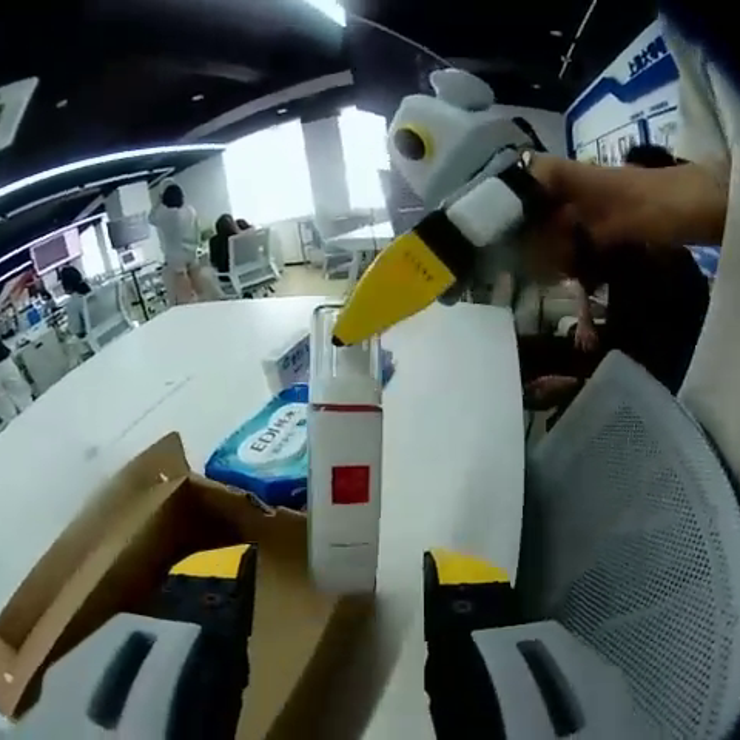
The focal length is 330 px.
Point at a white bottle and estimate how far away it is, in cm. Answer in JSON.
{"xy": [344, 378], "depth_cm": 12.2}
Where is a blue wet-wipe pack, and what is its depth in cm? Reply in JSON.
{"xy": [261, 458], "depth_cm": 31.8}
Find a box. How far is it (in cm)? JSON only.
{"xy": [159, 512], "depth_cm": 20.8}
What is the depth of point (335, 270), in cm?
243.9
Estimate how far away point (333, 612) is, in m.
0.151
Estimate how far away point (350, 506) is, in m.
0.120
